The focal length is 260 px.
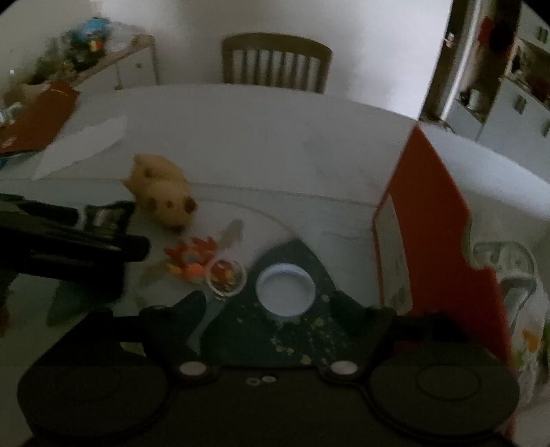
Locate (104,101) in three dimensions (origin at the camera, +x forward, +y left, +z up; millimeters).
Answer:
(404, 349, 281)

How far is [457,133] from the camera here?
1.993 m

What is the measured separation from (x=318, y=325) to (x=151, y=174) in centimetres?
17.5

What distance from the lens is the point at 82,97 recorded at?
17.29 inches

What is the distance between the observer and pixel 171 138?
30.5cm

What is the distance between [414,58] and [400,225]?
3.707 feet

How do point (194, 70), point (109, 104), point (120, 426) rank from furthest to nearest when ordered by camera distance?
point (194, 70) → point (109, 104) → point (120, 426)

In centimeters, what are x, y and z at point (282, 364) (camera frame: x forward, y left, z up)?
(15.2, -0.8, -8.4)

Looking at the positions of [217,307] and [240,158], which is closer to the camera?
[217,307]

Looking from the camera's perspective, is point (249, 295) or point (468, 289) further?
point (249, 295)

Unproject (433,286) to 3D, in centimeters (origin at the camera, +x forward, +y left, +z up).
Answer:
(11.5, -8.8, -2.8)

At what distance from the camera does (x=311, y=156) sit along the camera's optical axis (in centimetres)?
29.2

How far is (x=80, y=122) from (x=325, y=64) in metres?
0.860

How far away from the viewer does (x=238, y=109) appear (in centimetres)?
36.0

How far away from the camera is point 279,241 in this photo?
0.213 meters

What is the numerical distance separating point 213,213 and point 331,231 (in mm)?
107

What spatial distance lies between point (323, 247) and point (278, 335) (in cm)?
8.5

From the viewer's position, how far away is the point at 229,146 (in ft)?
0.967

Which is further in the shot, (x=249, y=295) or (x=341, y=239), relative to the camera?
(x=341, y=239)

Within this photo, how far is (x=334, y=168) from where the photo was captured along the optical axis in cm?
28.2

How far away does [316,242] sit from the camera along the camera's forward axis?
0.215 meters

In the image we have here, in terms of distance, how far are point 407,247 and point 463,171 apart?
95mm

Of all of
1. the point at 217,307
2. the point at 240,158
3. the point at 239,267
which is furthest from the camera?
the point at 240,158
